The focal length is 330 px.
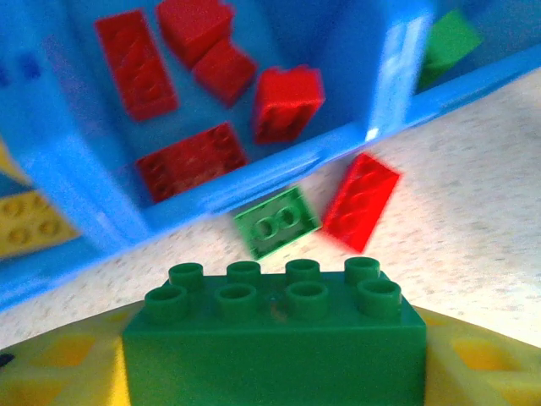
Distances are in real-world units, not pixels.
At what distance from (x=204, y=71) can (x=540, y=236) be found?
289 mm

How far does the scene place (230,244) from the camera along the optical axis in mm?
225

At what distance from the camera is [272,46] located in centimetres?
24.4

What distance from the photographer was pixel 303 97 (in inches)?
6.87

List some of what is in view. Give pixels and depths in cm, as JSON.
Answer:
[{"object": "loose green brick", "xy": [276, 222], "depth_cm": 21.1}, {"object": "loose red brick", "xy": [361, 201], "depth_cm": 22.1}, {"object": "blue tray", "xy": [254, 179], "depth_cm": 17.6}, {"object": "green eight-stud brick", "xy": [272, 334], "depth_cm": 6.5}, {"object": "speckled counter", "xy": [473, 254], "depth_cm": 25.1}]

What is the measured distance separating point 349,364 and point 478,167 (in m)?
0.26

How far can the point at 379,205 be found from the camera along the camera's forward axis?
221mm

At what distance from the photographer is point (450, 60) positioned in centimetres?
23.1

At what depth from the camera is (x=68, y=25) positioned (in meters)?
0.20

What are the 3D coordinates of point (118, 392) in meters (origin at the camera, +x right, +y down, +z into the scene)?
(-0.032, 0.040, 0.068)

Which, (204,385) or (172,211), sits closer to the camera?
(204,385)

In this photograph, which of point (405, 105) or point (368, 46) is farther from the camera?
point (405, 105)

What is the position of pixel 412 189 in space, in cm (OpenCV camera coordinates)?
(10.8, -1.0, 25.1)

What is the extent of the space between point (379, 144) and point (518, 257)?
0.468ft

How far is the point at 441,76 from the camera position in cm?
26.2

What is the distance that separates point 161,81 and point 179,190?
71 millimetres

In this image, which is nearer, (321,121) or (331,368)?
(331,368)

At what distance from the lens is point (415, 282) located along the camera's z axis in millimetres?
241
